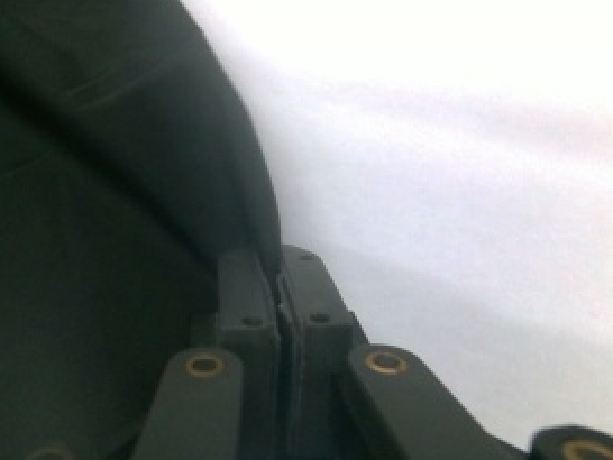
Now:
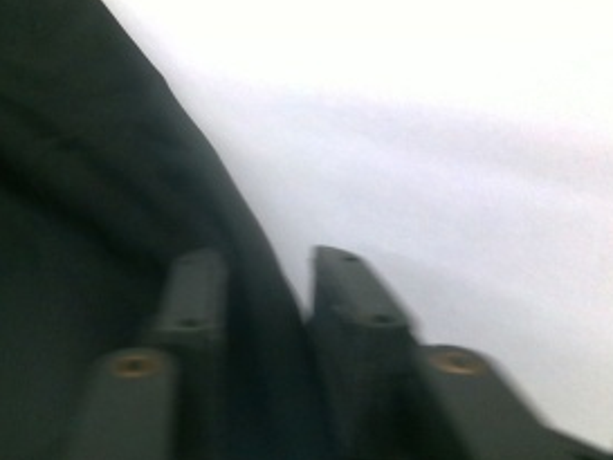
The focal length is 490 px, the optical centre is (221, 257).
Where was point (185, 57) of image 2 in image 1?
[260, 32]
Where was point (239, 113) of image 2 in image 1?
[324, 91]
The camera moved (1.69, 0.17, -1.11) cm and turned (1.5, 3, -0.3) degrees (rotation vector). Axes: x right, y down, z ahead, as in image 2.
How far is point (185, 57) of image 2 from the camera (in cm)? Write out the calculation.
Match in image 1: (260, 32)
Lens distortion: small
Corrected for the turn = (260, 32) rotated by (-1.5, -3, 0.3) degrees = (235, 48)
Shift in x = 235 - 185 = 50 px
Pixels from centre = 235 - 221 = 14 px
Depth = (focal length * move right - pixels from centre * move ahead) / shift = (490 * 1.69 - 14 * (-1.11)) / 50 = (828.1 - (-15.54)) / 50 = 843.64 / 50 = 16.9 cm
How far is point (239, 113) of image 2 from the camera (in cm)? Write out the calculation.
Match in image 1: (324, 91)
Lens distortion: small
Corrected for the turn = (324, 91) rotated by (-1.5, -3, 0.3) degrees = (298, 107)
Shift in x = 298 - 239 = 59 px
Pixels from centre = 298 - 221 = 77 px
Depth = (focal length * move right - pixels from centre * move ahead) / shift = (490 * 1.69 - 77 * (-1.11)) / 59 = (828.1 - (-85.47)) / 59 = 913.57 / 59 = 15.5 cm
